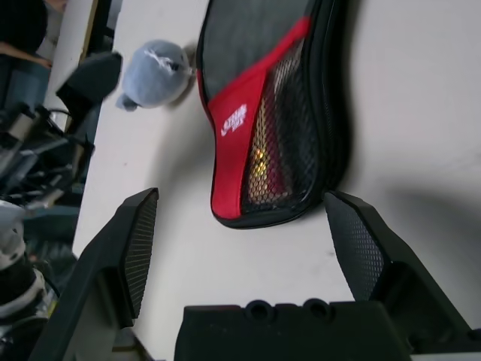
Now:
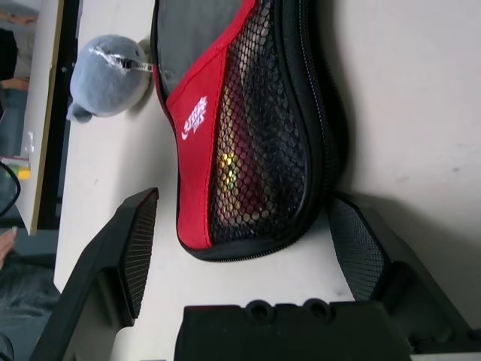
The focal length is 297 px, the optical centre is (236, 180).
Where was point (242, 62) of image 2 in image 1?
[277, 82]
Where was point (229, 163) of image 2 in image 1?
[261, 156]
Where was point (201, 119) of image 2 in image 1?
[241, 122]
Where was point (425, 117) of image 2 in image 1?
[405, 137]
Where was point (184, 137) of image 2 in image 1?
[223, 133]
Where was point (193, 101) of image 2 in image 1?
[234, 106]
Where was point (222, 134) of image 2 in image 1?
[257, 134]
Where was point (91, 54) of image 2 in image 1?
[145, 55]
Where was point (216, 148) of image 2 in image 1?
[251, 144]
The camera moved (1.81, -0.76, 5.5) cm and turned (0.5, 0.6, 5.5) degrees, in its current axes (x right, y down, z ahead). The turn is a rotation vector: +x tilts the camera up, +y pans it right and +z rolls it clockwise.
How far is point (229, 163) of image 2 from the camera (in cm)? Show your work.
Match in image 1: (261, 156)
Lens distortion: small
With the camera's turn undone = (261, 156) rotated by (-0.5, -0.6, -5.5) degrees = (256, 156)
Disparity in x = 256 - 229 = 27 px
Pixels from centre = 256 - 236 = 20 px
Depth = (focal length * move right - pixels from centre * move ahead) / disparity = (297 * 1.81 - 20 * 5.5) / 27 = (537.57 - 110) / 27 = 427.57 / 27 = 15.8 cm
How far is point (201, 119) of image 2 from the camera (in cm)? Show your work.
Match in image 1: (241, 122)
Lens distortion: small
With the camera's turn undone = (241, 122) rotated by (-0.5, -0.6, -5.5) degrees = (232, 125)
Disparity in x = 232 - 201 = 31 px
Pixels from centre = 232 - 236 = -4 px
Depth = (focal length * move right - pixels from centre * move ahead) / disparity = (297 * 1.81 - (-4) * 5.5) / 31 = (537.57 - (-22)) / 31 = 559.57 / 31 = 18.1 cm
